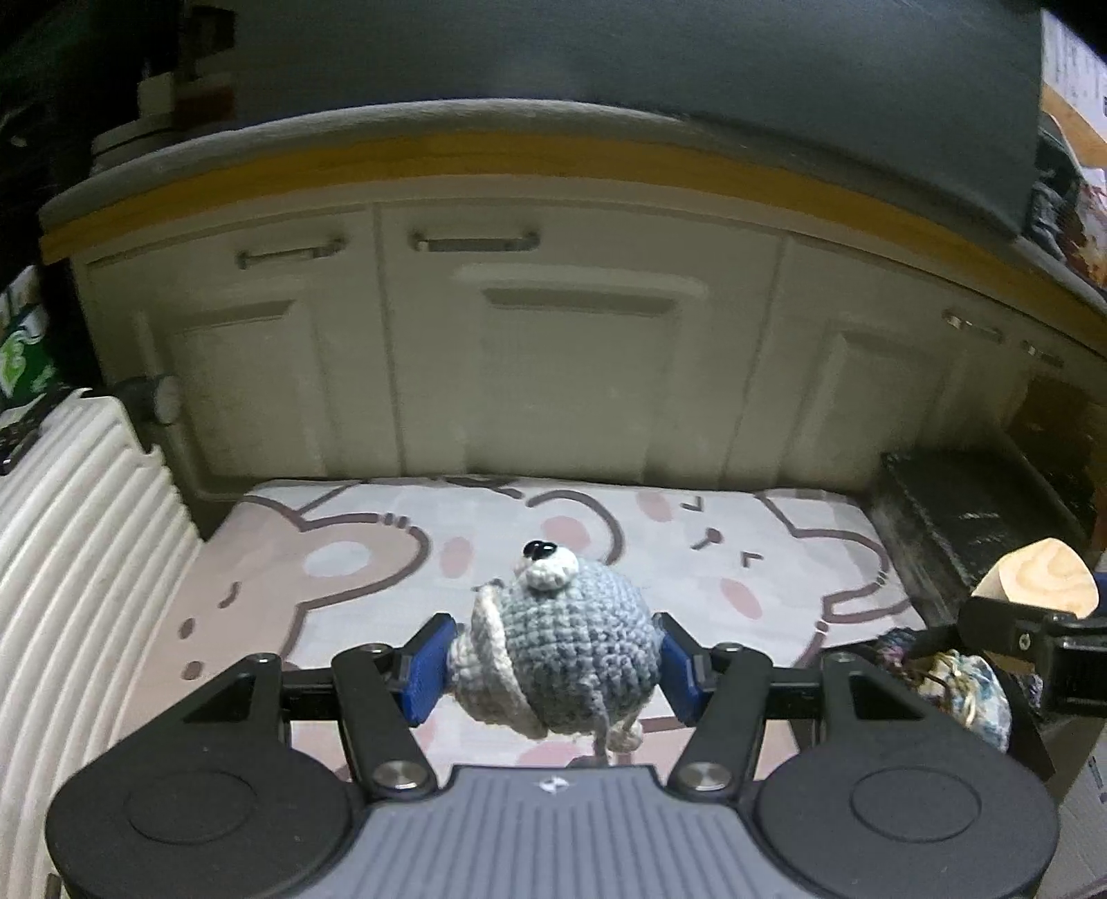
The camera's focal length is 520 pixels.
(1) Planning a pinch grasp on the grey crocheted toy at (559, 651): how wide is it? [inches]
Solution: 1.9
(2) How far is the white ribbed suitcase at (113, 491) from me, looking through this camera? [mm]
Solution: 312
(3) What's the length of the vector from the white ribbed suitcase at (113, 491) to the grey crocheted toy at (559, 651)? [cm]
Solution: 41.7
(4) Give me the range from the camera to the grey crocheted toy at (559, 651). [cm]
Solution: 11.5
